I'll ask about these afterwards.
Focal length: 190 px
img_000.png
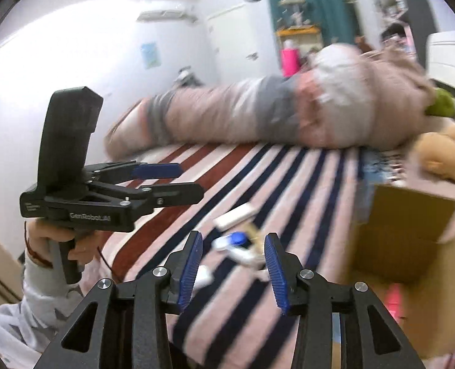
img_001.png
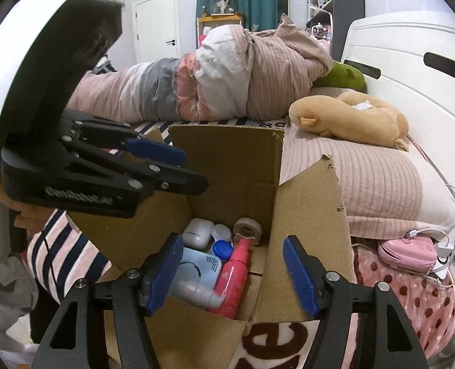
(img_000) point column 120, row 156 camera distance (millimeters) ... 921
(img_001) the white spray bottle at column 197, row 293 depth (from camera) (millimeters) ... 181
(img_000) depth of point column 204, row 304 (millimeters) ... 261
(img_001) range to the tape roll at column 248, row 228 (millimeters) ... 261
